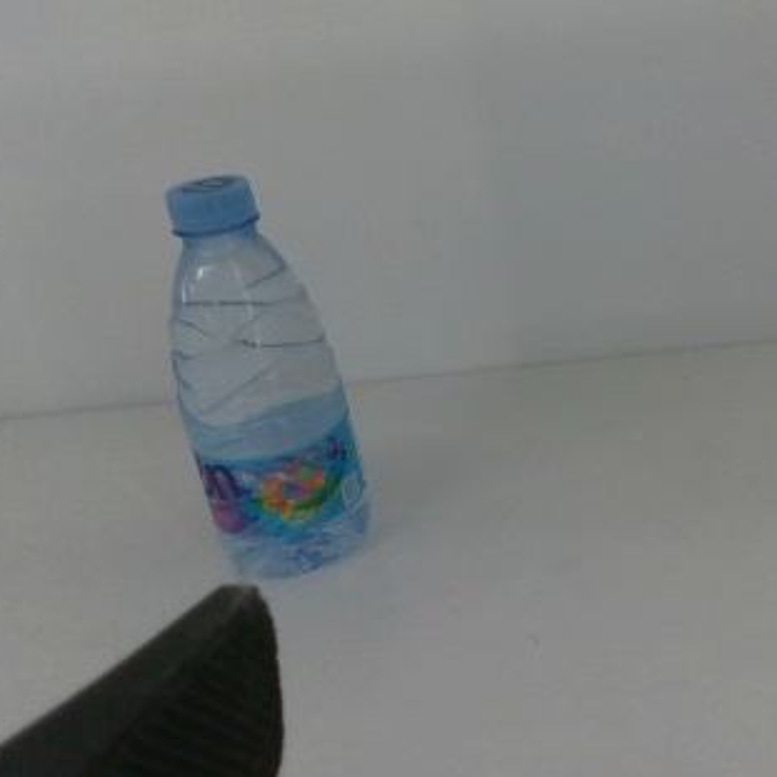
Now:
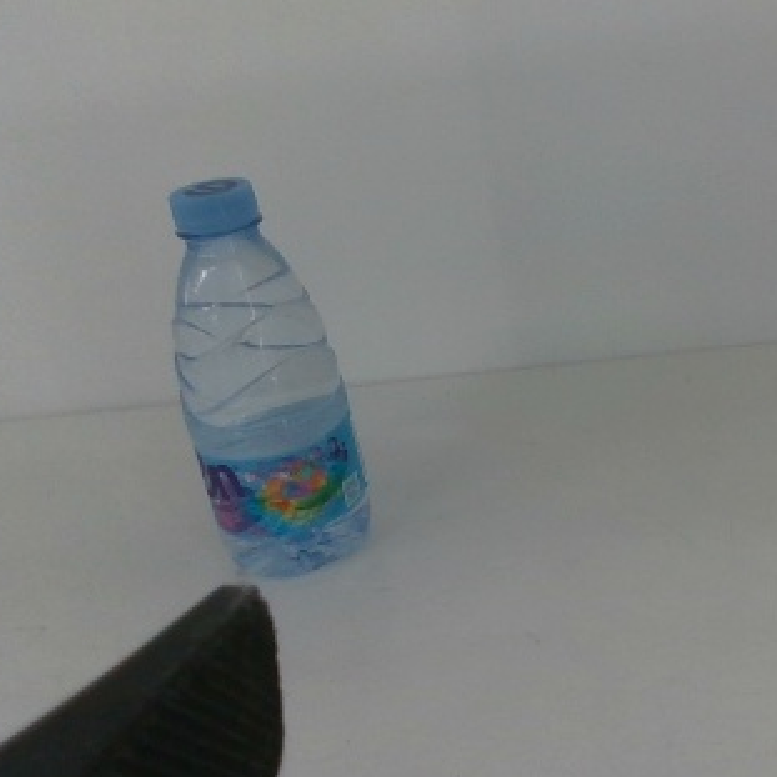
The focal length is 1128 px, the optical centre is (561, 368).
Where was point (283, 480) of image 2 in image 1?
[281, 480]
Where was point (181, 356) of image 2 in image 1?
[178, 354]
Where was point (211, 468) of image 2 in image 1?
[208, 468]
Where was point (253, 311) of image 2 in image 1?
[250, 309]
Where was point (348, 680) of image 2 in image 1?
[347, 681]
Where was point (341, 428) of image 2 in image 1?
[339, 427]
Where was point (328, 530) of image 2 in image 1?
[327, 530]
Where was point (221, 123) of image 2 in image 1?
[217, 120]
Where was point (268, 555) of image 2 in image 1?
[266, 556]
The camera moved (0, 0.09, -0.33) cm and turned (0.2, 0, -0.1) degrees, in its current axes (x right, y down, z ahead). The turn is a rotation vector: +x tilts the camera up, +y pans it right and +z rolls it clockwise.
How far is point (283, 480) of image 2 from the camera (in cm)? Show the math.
Match in image 1: (281, 480)
Lens distortion: small
Corrected for the turn = (281, 480) rotated by (-0.2, 0, 0.1) degrees = (281, 483)
Shift in y = 483 - 480 = 3 px, too small to triangulate
Estimated depth ≈ 45.9 cm
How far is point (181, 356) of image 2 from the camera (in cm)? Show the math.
Match in image 1: (178, 354)
Lens distortion: small
Corrected for the turn = (178, 354) rotated by (-0.2, 0, 0.1) degrees = (178, 357)
Shift in x = 178 - 181 = -3 px, too small to triangulate
Estimated depth ≈ 45.2 cm
